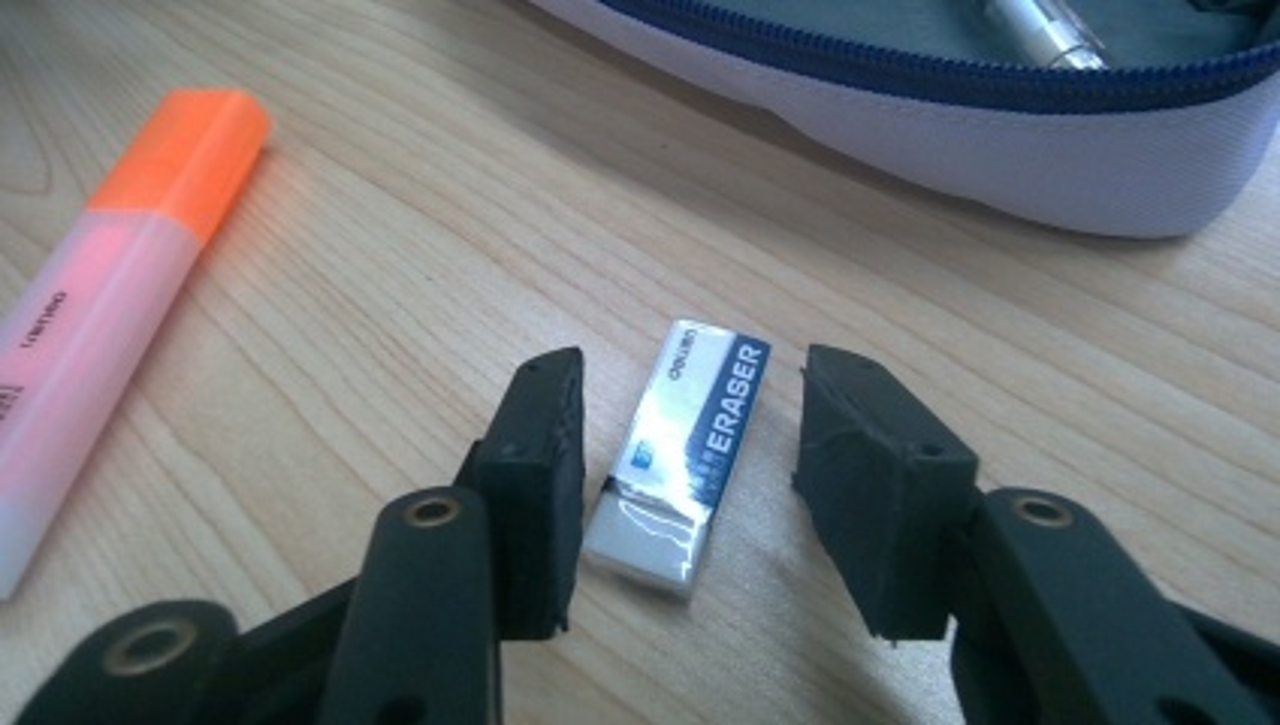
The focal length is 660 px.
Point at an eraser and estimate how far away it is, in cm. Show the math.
Location: (683, 448)
Opposite edges: (632, 575), (726, 330)
Span in the image = sqrt((726 - 632)^2 + (575 - 330)^2) = 262 px
True span: about 4.4 cm
Depth = focal length * true span / span in the image = 660 * 4.4 / 262 = 11.1 cm
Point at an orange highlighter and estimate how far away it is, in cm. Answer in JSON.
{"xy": [116, 285], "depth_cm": 12.7}
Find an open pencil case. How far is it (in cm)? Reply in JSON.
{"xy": [967, 122], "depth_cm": 10.9}
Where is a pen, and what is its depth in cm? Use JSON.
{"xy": [1043, 31], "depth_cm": 13.7}
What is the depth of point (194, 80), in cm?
18.7
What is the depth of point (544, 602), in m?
0.072
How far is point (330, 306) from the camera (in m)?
0.138
